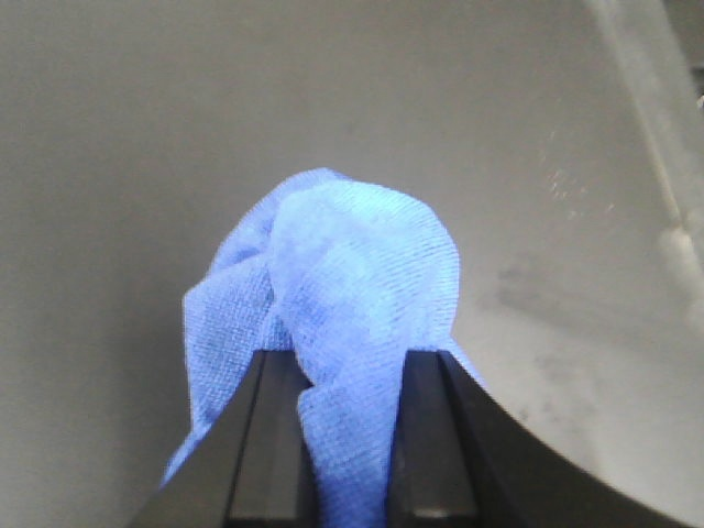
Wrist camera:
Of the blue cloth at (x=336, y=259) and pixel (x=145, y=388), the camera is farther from pixel (x=145, y=388).
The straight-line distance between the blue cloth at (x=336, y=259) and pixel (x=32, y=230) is 10 centimeters.
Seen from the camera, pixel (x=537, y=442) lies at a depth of 8 centimeters.
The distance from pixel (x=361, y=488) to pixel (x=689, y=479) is 10 centimeters.
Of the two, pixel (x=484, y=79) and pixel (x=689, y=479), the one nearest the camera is pixel (x=689, y=479).
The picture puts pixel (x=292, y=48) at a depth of 18 centimeters.
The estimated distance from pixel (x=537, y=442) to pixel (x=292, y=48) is 15 centimeters.
